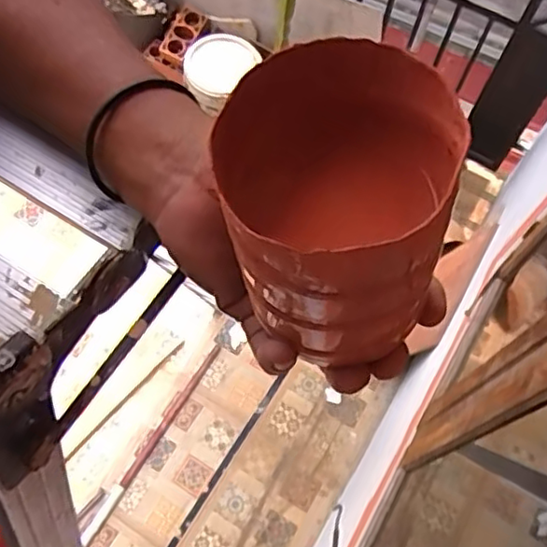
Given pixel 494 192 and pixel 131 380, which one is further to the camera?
pixel 494 192

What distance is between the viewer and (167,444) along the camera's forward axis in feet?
7.175

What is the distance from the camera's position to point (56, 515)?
0.484 metres

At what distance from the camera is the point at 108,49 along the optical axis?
0.333 m

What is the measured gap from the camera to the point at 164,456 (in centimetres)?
217.7

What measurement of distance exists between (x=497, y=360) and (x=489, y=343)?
1.393 m

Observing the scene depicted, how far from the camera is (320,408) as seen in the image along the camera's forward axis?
226.3 centimetres

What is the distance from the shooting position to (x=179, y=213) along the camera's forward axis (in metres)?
0.304

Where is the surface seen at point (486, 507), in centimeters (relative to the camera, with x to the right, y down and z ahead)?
(73.6, 80.7, 220.8)

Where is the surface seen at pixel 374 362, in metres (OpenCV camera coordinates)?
(0.047, 0.041, 0.294)

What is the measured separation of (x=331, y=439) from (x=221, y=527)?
0.479 metres

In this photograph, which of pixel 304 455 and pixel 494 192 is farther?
pixel 494 192

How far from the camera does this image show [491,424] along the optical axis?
36.99 inches

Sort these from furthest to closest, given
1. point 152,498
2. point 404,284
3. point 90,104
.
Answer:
point 152,498 > point 90,104 > point 404,284

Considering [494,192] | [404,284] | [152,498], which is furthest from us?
[494,192]

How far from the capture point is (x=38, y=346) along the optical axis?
317mm

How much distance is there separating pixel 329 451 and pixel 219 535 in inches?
18.27

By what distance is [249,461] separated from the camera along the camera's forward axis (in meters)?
2.160

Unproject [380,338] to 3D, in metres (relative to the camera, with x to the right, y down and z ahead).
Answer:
(0.046, 0.028, 0.271)

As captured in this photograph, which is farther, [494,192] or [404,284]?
[494,192]

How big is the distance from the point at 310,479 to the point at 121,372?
2.511ft

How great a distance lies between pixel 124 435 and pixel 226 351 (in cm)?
46.4

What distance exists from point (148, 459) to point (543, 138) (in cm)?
184.1
